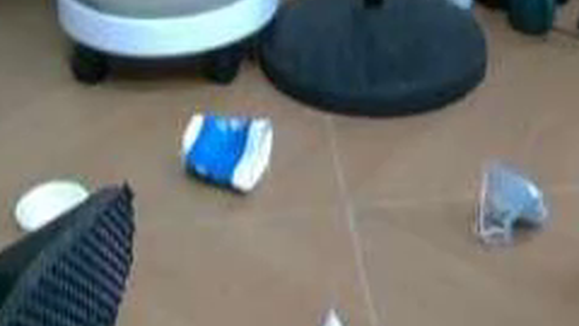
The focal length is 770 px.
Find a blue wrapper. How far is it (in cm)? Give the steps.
Location: (225, 150)
Edges: (185, 149), (269, 157)
Span in the image = sqrt((269 - 185)**2 + (157 - 149)**2) = 84 px
Physical span ~ 12.0 cm
Depth = focal length * physical span / span in the image = 770 * 12.0 / 84 = 110.0 cm
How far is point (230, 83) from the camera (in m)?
1.353
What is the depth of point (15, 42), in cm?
145.9
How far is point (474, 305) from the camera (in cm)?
94.9
